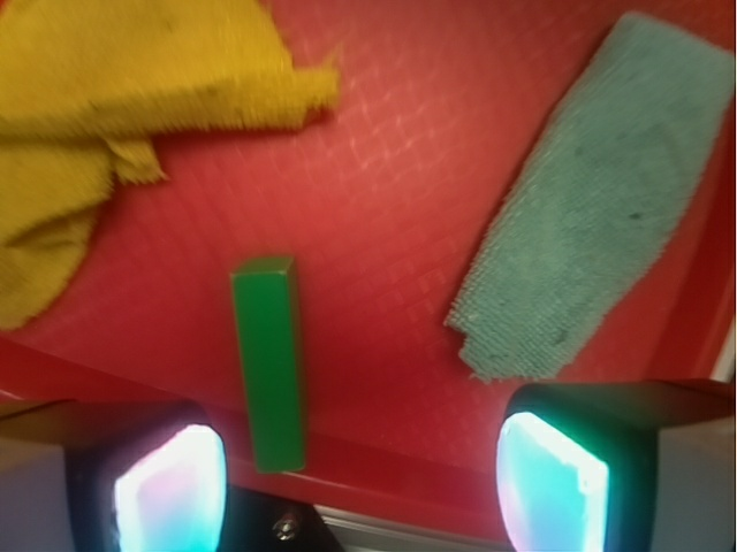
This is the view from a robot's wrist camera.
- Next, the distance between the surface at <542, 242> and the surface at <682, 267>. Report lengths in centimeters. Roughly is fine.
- roughly 7 cm
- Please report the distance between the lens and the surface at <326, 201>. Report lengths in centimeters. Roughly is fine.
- roughly 12 cm
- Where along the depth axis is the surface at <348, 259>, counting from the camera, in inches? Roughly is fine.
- roughly 5 in
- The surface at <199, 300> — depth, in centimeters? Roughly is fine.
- roughly 13 cm
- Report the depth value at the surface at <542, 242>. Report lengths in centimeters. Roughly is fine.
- roughly 12 cm
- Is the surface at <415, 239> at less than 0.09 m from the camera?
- no
